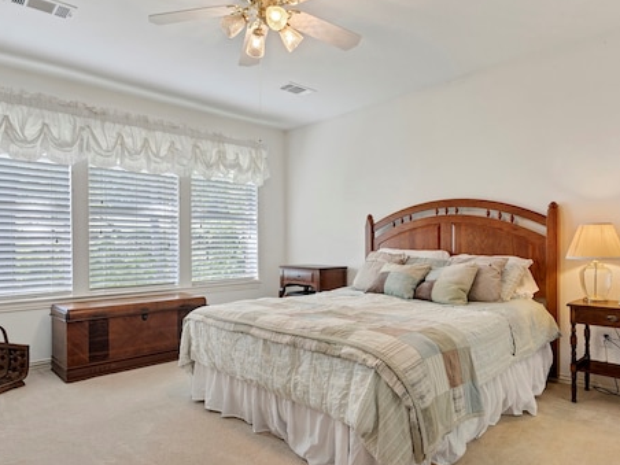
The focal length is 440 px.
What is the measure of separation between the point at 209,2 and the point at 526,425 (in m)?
3.39

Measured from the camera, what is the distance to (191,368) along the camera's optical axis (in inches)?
127

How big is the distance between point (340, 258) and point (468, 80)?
2347 millimetres

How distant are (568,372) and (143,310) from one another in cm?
371

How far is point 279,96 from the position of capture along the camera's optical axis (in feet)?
15.6

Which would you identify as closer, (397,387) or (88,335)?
(397,387)

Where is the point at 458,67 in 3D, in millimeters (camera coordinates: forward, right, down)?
(4125, 1309, -1466)

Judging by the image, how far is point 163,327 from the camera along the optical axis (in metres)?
4.22

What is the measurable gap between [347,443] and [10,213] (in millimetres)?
3453

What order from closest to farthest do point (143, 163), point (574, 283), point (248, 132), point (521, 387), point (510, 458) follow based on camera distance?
point (510, 458) → point (521, 387) → point (574, 283) → point (143, 163) → point (248, 132)

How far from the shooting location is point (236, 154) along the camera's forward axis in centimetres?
540

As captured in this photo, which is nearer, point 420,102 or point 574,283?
point 574,283

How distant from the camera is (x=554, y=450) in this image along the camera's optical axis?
2577mm

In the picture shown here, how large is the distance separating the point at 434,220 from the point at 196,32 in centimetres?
277

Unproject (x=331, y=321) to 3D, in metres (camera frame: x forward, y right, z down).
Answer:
(2.62, 0.12, 0.53)

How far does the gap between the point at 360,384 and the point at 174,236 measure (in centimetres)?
339

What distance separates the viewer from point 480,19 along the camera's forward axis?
325 centimetres

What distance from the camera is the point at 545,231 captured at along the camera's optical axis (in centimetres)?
391

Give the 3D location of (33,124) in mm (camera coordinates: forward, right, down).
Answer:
(3760, -2485, -973)

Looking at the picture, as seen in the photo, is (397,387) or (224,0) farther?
(224,0)

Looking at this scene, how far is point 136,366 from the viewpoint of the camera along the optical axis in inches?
156

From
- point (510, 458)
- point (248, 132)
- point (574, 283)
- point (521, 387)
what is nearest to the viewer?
point (510, 458)

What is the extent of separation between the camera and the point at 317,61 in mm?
3838
